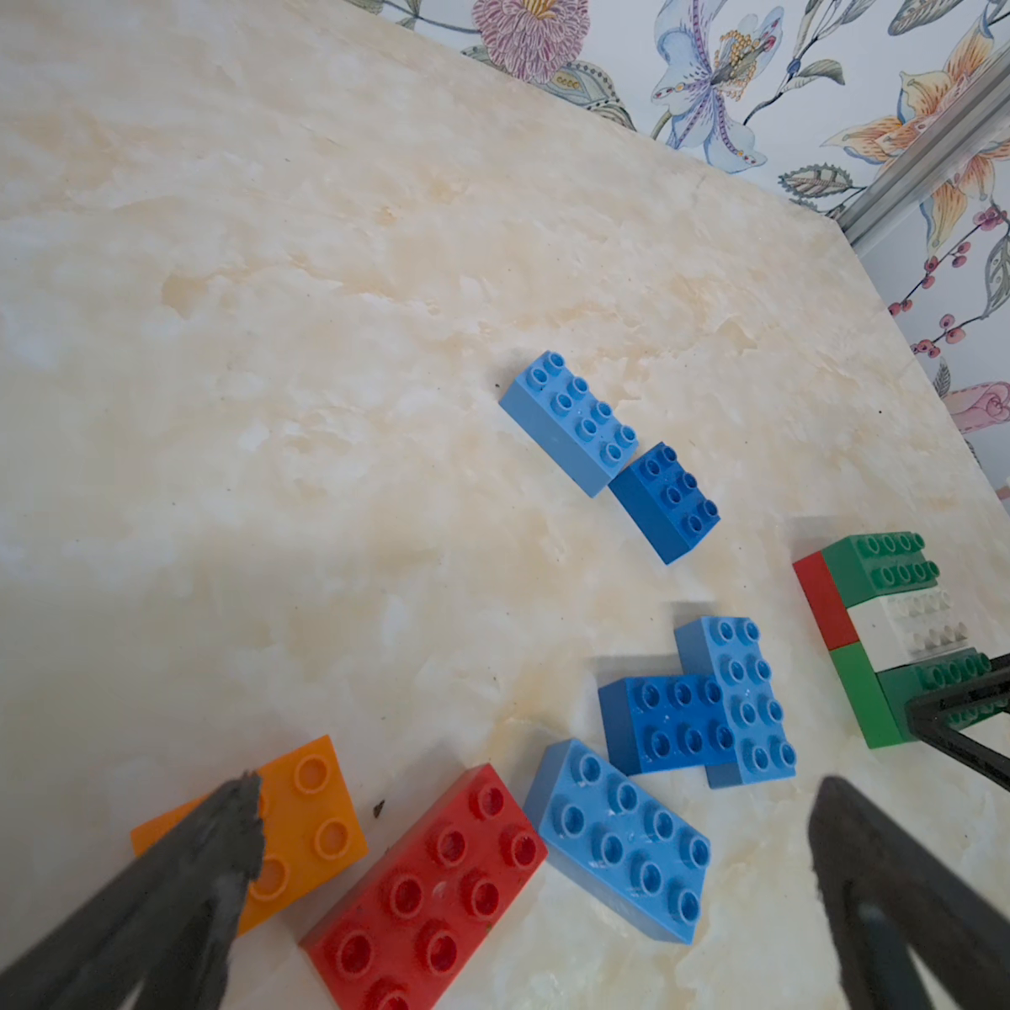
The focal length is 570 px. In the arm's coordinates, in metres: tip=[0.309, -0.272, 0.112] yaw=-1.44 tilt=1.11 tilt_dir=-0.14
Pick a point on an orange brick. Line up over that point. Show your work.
Orange brick: pixel (306, 821)
Spot straight below the gripper: (393, 843)
Gap right in the picture: about -0.025 m
Gap up in the picture: about 0.003 m
Picture right, in the arm's axes = (cos(yaw), sin(yaw)) = (cos(-1.44), sin(-1.44)) = (0.130, -0.991)
Picture up, in the arm's axes = (-sin(yaw), cos(yaw)) = (0.991, 0.130)
Move = gap right * picture right + gap up * picture up = -0.025 * (0.130, -0.991) + 0.003 * (0.991, 0.130) = (0.000, 0.025) m
Goal = tip + move = (0.309, -0.272) + (0.000, 0.025) = (0.309, -0.247) m
Distance to move = sqrt(0.000^2 + 0.025^2) = 0.025 m
Lined up before the move (within 0.02 m)? 0.025 >= 0.02, so no
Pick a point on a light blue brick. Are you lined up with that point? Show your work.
Light blue brick: pixel (615, 844)
Spot straight below the gripper: (393, 843)
Gap right in the picture: about 0.071 m
Gap up in the picture: about 0.001 m
Picture right, in the arm's axes = (cos(yaw), sin(yaw)) = (cos(-1.44), sin(-1.44)) = (0.130, -0.991)
Picture up, in the arm's axes = (-sin(yaw), cos(yaw)) = (0.991, 0.130)
Move = gap right * picture right + gap up * picture up = 0.071 * (0.130, -0.991) + 0.001 * (0.991, 0.130) = (0.010, -0.070) m
Goal = tip + move = (0.309, -0.272) + (0.010, -0.070) = (0.319, -0.342) m
Distance to move = sqrt(0.010^2 + (-0.070)^2) = 0.071 m
Lined up (within 0.02 m)? 0.071 >= 0.02, so no
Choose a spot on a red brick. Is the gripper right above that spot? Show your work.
Red brick: pixel (428, 882)
Spot straight below the gripper: (393, 843)
Gap right in the picture: about 0.010 m
Gap up in the picture: about -0.009 m
Picture right, in the arm's axes = (cos(yaw), sin(yaw)) = (cos(-1.44), sin(-1.44)) = (0.130, -0.991)
Picture up, in the arm's axes = (-sin(yaw), cos(yaw)) = (0.991, 0.130)
Move = gap right * picture right + gap up * picture up = 0.010 * (0.130, -0.991) + (-0.009) * (0.991, 0.130) = (-0.008, -0.011) m
Goal = tip + move = (0.309, -0.272) + (-0.008, -0.011) = (0.301, -0.283) m
Distance to move = sqrt((-0.008)^2 + (-0.011)^2) = 0.014 m
Lined up (within 0.02 m)? 0.014 < 0.02, so yes
